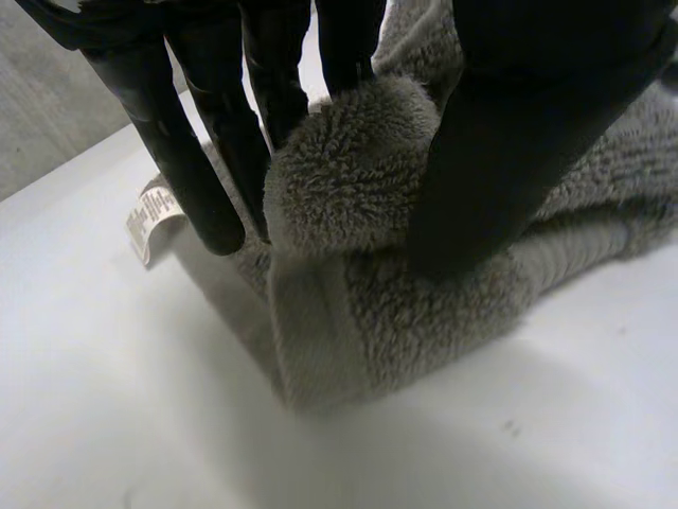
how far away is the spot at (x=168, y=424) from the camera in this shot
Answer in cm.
Its depth is about 17.3 centimetres.
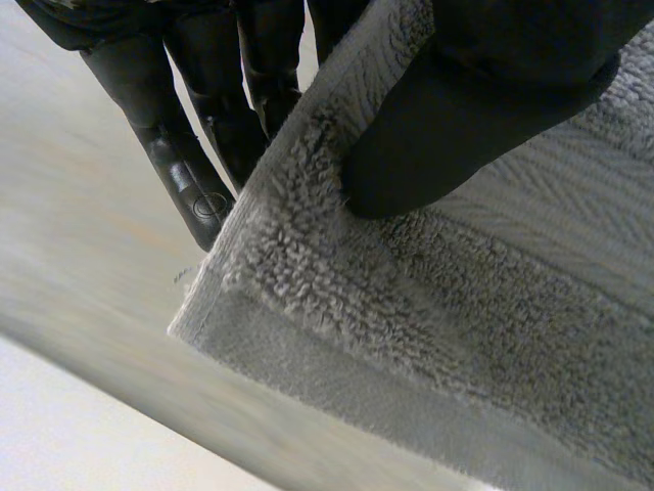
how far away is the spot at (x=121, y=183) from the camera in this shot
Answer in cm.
Its depth is about 54.8 centimetres.
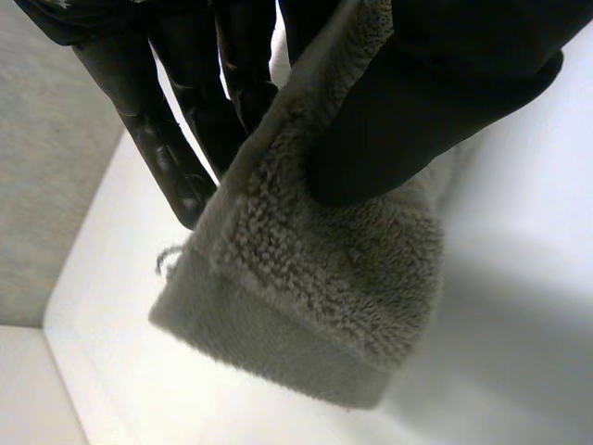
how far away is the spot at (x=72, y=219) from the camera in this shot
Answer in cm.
Its depth is about 68.6 centimetres.
